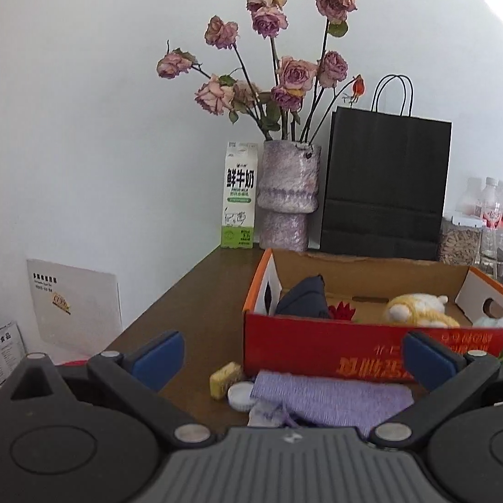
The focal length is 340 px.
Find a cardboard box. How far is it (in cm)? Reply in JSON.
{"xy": [359, 348], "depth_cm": 29.1}
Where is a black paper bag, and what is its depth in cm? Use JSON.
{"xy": [387, 164], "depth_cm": 67.9}
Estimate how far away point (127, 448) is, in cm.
4.9
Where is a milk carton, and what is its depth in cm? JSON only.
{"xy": [241, 157], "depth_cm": 71.6}
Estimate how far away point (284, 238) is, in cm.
73.5
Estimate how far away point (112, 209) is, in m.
0.865
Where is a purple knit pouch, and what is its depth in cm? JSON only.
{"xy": [328, 402], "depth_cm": 23.9}
